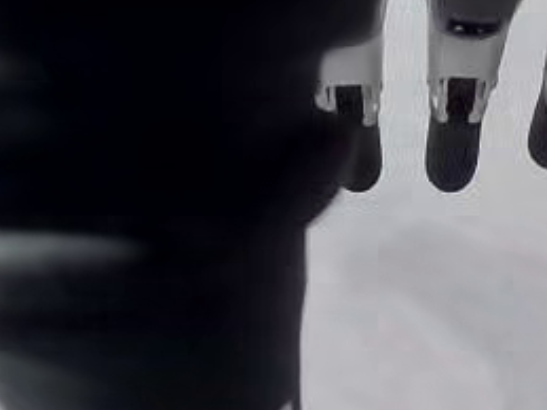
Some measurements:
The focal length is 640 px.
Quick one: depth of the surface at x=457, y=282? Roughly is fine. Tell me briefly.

About 19 centimeters.

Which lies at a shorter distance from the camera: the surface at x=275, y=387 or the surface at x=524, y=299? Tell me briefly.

That's the surface at x=275, y=387.

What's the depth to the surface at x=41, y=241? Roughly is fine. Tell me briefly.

Maybe 5 centimeters.

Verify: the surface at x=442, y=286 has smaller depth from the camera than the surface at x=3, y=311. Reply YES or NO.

NO

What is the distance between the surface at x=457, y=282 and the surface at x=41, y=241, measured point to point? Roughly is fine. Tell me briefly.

Around 16 centimeters.

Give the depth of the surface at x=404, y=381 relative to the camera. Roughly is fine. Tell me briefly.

Estimated at 18 centimeters.

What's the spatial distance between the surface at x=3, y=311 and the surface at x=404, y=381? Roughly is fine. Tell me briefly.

About 15 centimeters.

